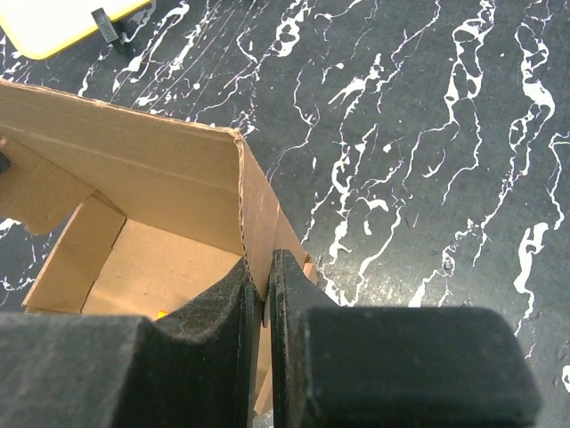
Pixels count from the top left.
how far away is the point at (1, 325) from the camera in this shot
Answer: Approx. 33 millimetres.
The point at (511, 34) from the box @ (151, 178), distance?
Answer: Approx. 307 millimetres.
closer to camera: the point at (321, 66) or the box @ (151, 178)?
Answer: The box @ (151, 178).
Looking at this photo, is the point at (31, 168) farther from the camera than the point at (511, 34)? (yes/no)
Answer: No.
the camera and the point at (510, 308) more than 500 millimetres apart? (yes/no)
Answer: No.
